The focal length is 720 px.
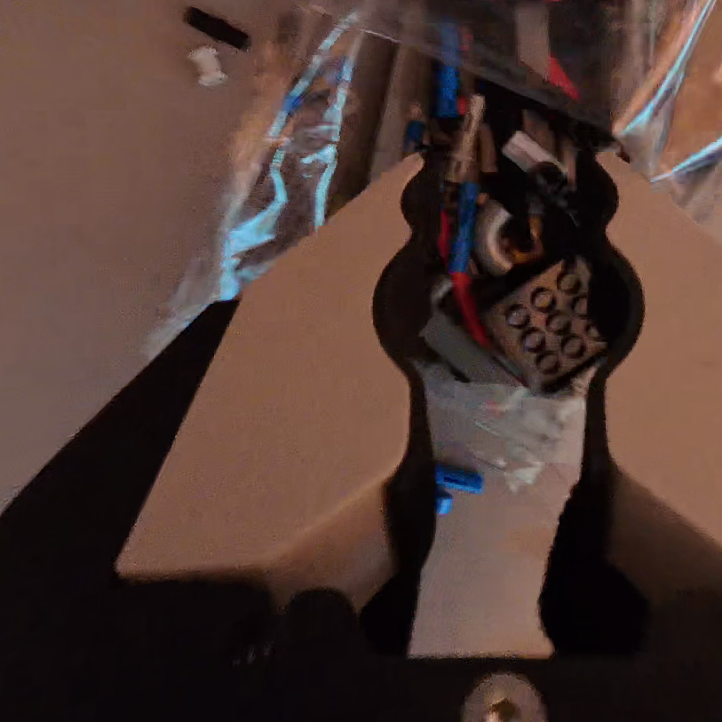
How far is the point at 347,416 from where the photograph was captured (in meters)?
0.081

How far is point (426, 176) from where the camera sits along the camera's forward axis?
0.386 ft

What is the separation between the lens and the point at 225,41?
19.2 cm

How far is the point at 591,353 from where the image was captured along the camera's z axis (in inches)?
7.21

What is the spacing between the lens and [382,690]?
57 mm

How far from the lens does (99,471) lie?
81 mm

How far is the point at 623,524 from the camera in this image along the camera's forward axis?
2.84 inches

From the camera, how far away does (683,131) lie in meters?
0.169
